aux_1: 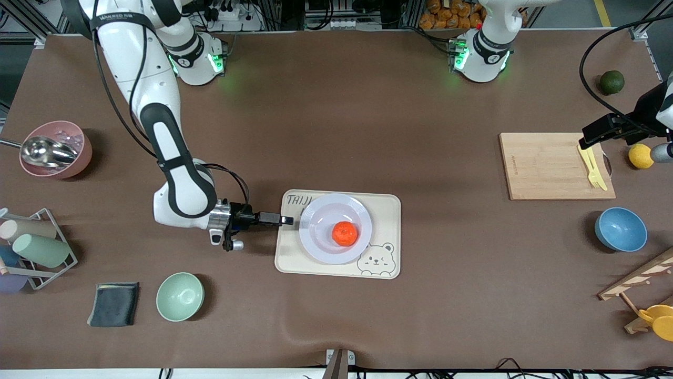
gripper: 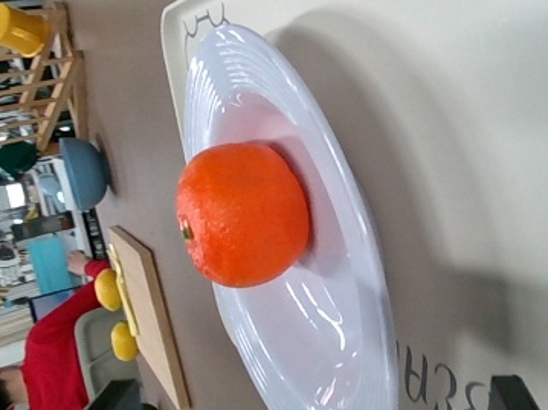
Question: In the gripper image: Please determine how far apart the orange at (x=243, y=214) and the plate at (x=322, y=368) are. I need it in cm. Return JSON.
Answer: {"result_cm": 10.2}

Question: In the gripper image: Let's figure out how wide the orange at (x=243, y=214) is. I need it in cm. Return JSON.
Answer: {"result_cm": 6.5}

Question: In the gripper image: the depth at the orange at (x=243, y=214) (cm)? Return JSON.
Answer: {"result_cm": 27.8}

